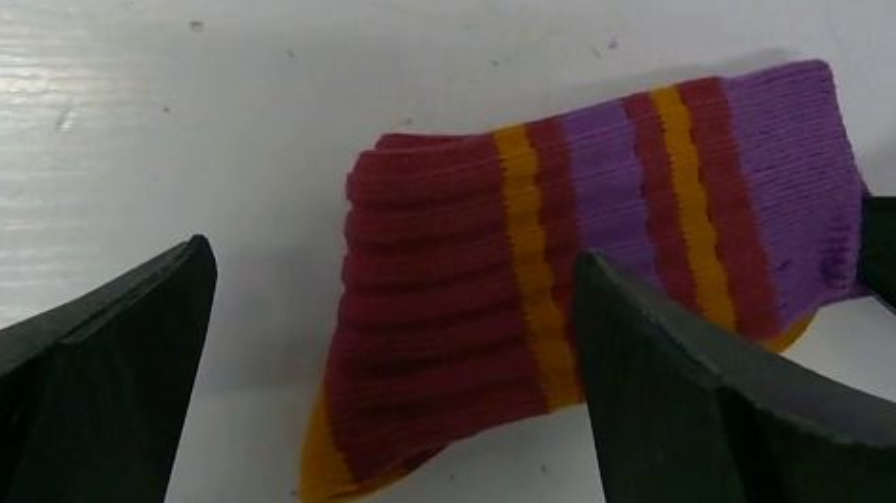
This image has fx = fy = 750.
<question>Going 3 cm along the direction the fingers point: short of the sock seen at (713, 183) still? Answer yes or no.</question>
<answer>Yes.</answer>
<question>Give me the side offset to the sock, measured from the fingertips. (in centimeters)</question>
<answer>8.9 to the right</answer>
